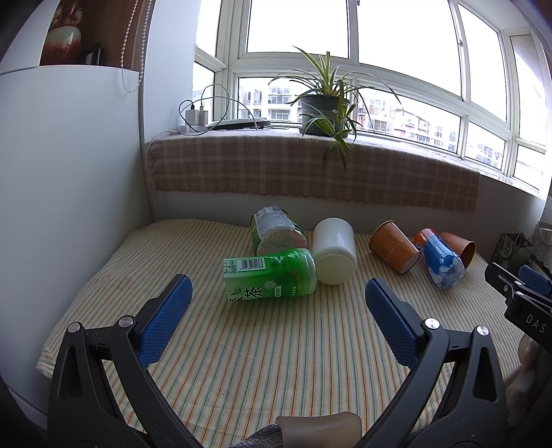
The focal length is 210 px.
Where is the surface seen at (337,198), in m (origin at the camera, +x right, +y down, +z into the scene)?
(0.140, -0.045, 0.474)

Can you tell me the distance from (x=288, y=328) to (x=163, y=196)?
45.9 cm

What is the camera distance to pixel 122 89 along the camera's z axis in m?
0.322

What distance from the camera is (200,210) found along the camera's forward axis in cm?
51.4

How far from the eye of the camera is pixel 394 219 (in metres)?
0.485

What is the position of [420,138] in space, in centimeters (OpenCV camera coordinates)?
(94.3, -52.7, 109.3)

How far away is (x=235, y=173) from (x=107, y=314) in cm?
38.3

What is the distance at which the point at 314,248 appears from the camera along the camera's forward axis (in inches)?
12.32

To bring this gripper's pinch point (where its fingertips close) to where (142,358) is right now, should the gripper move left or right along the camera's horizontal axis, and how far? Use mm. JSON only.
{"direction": "left", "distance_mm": 48}

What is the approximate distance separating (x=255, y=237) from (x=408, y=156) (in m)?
0.394

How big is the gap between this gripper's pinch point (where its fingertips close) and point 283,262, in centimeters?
13.6

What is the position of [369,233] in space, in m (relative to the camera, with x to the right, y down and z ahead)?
(0.236, 0.038, 0.506)

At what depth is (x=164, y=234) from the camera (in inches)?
16.30

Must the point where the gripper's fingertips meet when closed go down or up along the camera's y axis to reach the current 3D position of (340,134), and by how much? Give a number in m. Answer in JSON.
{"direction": "up", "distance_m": 0.195}

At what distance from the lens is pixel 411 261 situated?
31.3 centimetres

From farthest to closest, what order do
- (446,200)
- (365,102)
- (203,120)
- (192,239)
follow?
(365,102)
(203,120)
(446,200)
(192,239)

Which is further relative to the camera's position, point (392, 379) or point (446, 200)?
point (446, 200)

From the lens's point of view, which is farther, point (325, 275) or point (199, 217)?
point (199, 217)

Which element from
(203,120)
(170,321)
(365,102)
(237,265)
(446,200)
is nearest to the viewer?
(170,321)

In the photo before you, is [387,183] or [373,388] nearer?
[373,388]

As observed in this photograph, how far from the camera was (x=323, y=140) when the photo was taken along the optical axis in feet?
1.401

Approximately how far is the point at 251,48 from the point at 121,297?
1297mm

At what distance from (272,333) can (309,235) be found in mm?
254

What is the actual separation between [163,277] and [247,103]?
1.129m

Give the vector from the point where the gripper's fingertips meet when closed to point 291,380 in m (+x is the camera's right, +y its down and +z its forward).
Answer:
(0.016, 0.134, 0.042)

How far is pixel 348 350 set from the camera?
0.204 meters

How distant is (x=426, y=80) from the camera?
91.0 cm
